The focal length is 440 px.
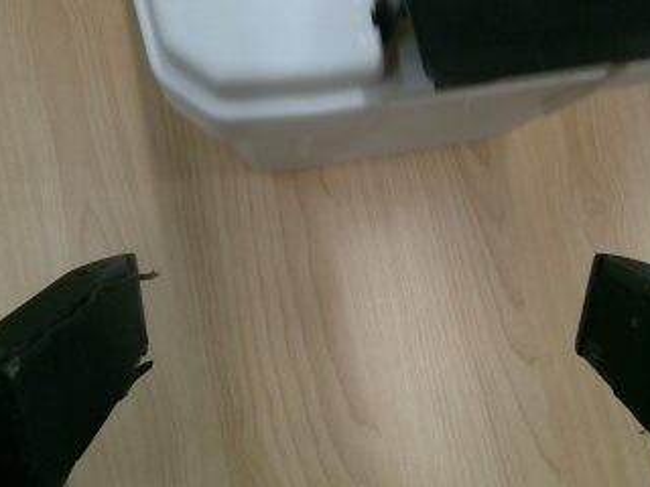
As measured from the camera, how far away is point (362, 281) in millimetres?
246

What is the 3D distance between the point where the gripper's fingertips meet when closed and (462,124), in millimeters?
127

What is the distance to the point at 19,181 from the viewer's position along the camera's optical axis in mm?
234

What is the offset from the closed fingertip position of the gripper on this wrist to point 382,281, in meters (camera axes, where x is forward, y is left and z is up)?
(0.134, -0.024, -0.015)

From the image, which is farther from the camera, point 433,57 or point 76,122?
point 76,122

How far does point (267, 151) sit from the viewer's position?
19.2cm

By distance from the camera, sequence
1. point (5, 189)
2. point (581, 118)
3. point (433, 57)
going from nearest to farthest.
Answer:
point (433, 57), point (5, 189), point (581, 118)

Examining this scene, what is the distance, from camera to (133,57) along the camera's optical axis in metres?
0.241

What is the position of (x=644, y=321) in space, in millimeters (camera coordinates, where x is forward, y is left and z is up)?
(72, -53, -13)

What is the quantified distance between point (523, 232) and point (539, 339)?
62 mm

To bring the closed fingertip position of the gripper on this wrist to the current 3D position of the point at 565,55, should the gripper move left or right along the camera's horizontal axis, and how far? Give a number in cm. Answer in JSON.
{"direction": "right", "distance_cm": 4.5}

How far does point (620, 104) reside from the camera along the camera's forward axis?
262mm

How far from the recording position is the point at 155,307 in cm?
23.7

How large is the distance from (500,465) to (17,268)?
0.938ft

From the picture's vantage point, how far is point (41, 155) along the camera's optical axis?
9.26 inches

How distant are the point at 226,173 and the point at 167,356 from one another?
10.4cm

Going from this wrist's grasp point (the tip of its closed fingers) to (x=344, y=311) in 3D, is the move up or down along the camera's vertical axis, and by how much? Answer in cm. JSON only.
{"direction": "down", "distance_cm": 3.1}

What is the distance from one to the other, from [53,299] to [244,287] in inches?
6.78

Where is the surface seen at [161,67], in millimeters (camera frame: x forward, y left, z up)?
(108, 40, 43)

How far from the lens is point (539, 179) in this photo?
0.256 m

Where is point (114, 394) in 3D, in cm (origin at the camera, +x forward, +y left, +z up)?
(7.7, 3.7, -2.6)

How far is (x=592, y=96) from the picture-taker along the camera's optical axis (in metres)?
0.261

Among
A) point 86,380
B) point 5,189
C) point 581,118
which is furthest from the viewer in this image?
point 581,118

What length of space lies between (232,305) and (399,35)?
172mm

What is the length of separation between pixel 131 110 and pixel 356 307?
16.4cm

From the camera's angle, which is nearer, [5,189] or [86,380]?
[86,380]

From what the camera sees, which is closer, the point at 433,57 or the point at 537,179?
the point at 433,57
